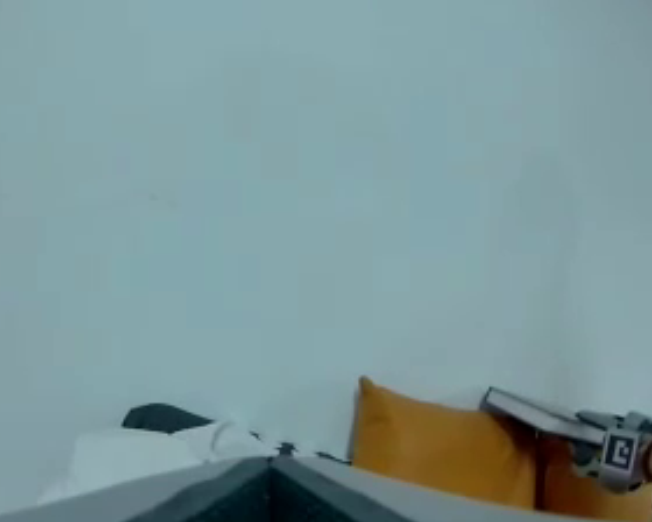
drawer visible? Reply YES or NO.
NO

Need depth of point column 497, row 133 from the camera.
66.5 cm

